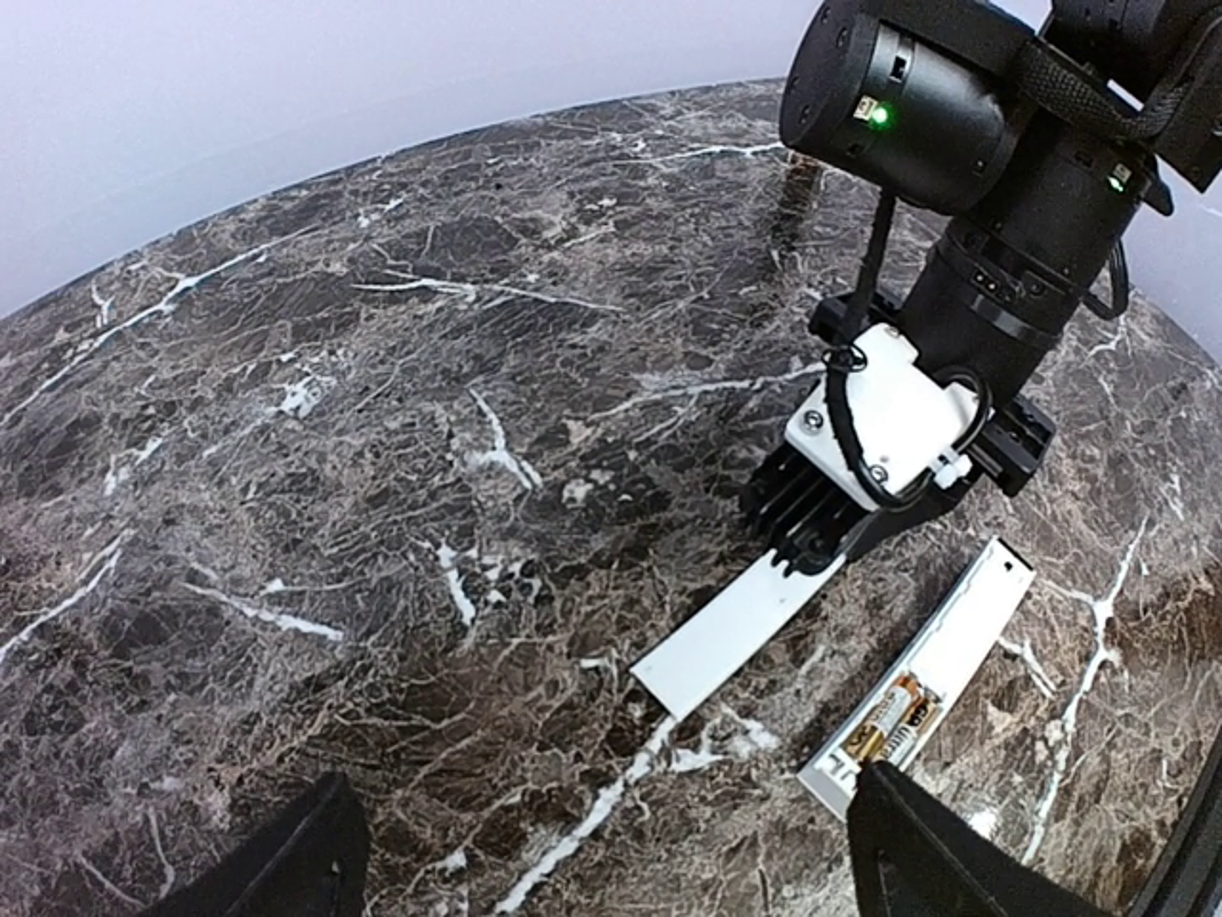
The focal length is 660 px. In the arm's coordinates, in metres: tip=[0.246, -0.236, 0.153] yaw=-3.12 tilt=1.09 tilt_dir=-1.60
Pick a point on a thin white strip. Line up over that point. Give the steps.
Thin white strip: pixel (732, 629)
Spot straight below the gripper: (571, 861)
Gap right in the image ≈ 0.065 m
Gap up in the image ≈ 0.091 m
Image right, in the arm's axes = (cos(yaw), sin(yaw)) = (cos(-3.12), sin(-3.12)) = (-1.000, -0.022)
Image up, in the arm's axes = (-sin(yaw), cos(yaw)) = (0.022, -1.000)
Move = gap right * image right + gap up * image up = 0.065 * (-1.000, -0.022) + 0.091 * (0.022, -1.000) = (-0.063, -0.092) m
Goal = tip + move = (0.246, -0.236) + (-0.063, -0.092) = (0.183, -0.328) m
Length of the move = sqrt((-0.063)^2 + (-0.092)^2) = 0.112 m
Lined up already (within 0.02 m)? 0.112 >= 0.02, so no
